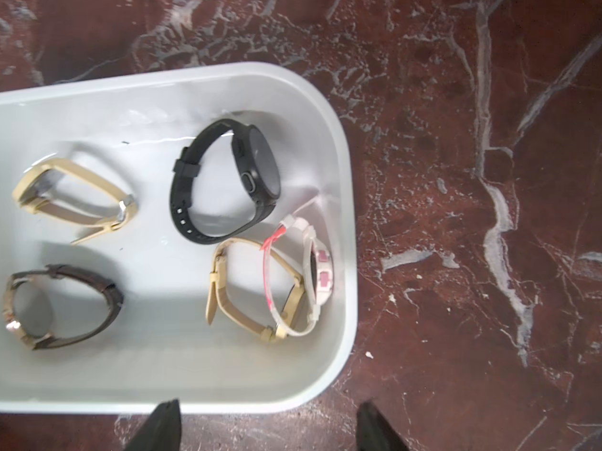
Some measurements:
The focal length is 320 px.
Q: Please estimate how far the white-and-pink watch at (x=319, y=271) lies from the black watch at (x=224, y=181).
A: 8.8 cm
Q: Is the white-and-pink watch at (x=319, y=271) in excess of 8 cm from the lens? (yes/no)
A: yes
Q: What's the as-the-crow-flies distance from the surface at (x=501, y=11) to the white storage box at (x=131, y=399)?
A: 30.7 cm
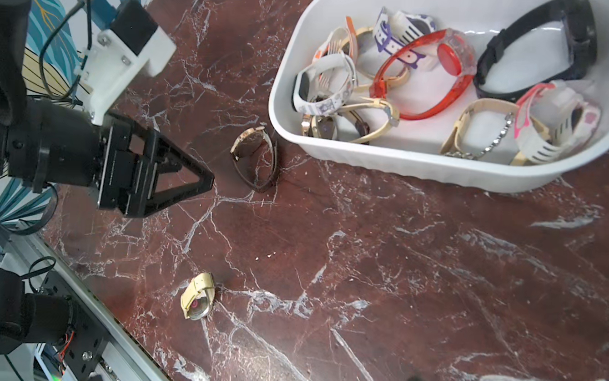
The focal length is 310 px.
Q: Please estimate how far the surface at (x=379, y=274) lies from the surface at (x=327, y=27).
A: 24.3 cm
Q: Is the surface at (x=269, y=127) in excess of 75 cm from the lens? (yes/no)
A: no
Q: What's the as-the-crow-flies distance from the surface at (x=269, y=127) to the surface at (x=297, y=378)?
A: 26.2 cm
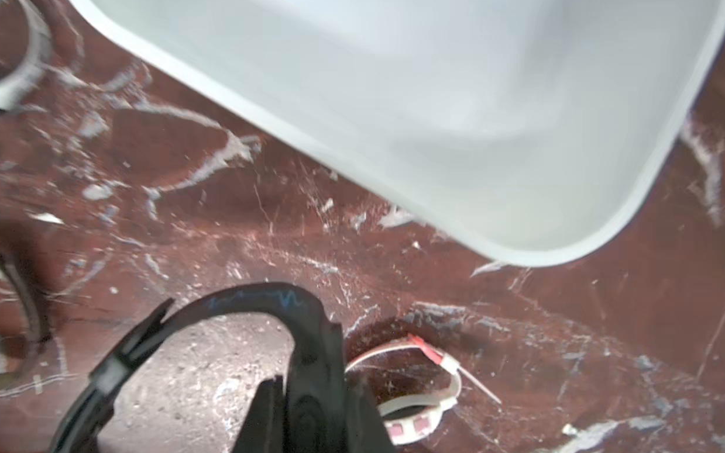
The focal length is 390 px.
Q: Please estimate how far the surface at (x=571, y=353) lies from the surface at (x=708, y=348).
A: 8.3 cm
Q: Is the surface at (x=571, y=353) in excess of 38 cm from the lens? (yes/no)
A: no
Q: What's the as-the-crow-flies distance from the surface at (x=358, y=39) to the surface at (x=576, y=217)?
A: 12.2 cm
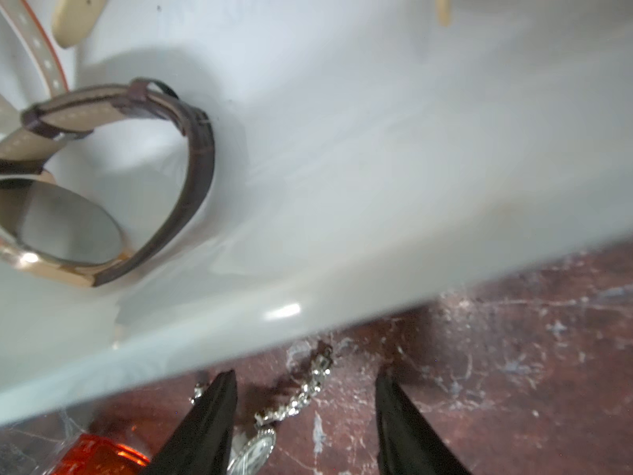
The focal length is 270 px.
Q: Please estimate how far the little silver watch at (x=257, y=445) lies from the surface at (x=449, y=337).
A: 9.8 cm
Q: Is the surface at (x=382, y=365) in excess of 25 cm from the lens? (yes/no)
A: no
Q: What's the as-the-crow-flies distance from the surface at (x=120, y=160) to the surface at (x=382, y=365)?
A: 12.3 cm
